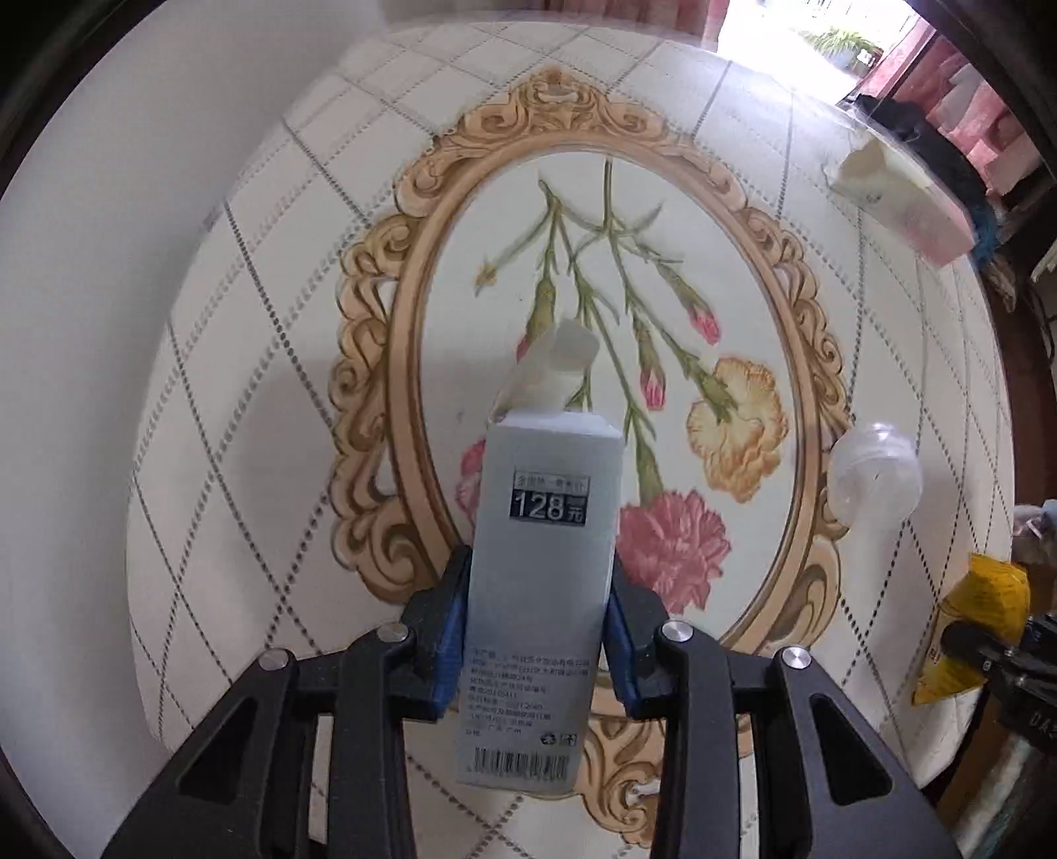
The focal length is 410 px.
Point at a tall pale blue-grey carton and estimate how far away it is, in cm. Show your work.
Pixel: (540, 595)
Edges: (473, 549), (613, 564)
Size in pixels = √((613 − 473)² + (564 − 549)²) = 141 px
True size ≈ 3.4 cm
Distance from the camera = focal length × true size / size in pixels = 410 × 3.4 / 141 = 9.9 cm
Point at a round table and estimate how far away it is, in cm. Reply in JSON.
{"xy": [218, 410], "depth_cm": 14.0}
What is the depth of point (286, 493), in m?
0.134
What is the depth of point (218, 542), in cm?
13.0
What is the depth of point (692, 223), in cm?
15.1
